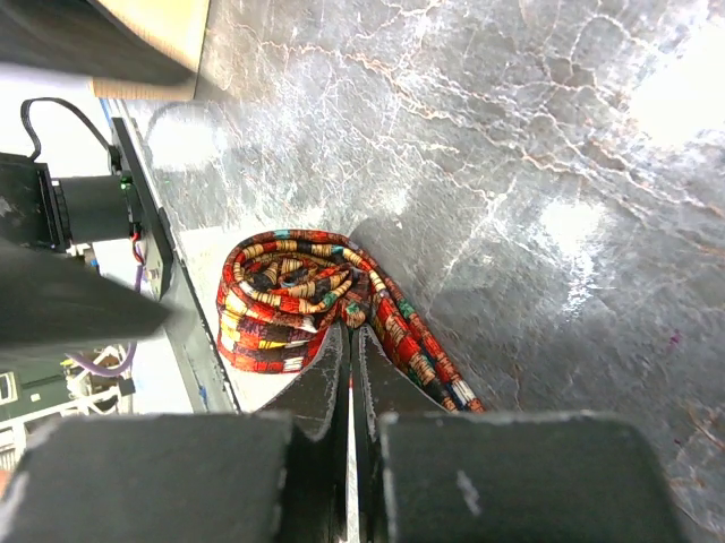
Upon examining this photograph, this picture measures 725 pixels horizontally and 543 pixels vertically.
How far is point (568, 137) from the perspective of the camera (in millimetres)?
88

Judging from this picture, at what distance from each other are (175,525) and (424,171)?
0.351ft

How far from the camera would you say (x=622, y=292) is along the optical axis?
0.085 m

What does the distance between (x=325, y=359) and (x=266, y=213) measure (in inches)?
4.66

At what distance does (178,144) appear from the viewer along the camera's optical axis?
310 millimetres

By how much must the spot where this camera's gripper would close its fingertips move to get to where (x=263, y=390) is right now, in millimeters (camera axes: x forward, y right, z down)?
(109, -55, 48)

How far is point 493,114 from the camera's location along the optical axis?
10.1cm

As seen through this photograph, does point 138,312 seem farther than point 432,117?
Yes

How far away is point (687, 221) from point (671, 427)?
0.039 meters

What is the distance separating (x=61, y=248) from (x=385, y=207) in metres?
0.363

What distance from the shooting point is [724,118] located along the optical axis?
6.8 centimetres

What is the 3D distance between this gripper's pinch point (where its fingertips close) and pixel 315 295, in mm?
21

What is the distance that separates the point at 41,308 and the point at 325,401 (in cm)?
10.6

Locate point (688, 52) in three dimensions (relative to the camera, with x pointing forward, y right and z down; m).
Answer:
(0.070, 0.052, -0.035)

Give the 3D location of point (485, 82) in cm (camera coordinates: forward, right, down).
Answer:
(10.1, 2.9, -4.4)

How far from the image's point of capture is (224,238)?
26.5 cm

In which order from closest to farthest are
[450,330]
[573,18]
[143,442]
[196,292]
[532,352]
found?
[143,442] < [573,18] < [532,352] < [450,330] < [196,292]

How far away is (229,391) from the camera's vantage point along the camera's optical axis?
0.312m

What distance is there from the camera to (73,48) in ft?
0.315

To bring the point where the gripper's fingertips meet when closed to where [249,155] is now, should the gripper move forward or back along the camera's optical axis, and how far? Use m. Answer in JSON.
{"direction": "forward", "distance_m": 0.065}

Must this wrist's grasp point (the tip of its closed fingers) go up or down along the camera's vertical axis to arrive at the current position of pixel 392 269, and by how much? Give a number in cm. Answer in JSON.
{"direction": "up", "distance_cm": 2.2}

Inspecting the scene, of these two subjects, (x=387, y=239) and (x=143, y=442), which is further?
(x=387, y=239)

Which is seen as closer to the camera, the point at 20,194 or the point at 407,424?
the point at 407,424

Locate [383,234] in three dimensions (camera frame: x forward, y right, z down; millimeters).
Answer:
(141, 7, -12)

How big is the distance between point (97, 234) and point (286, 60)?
1.047 ft

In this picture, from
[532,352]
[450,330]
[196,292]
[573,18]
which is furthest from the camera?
[196,292]

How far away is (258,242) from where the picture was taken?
0.144m
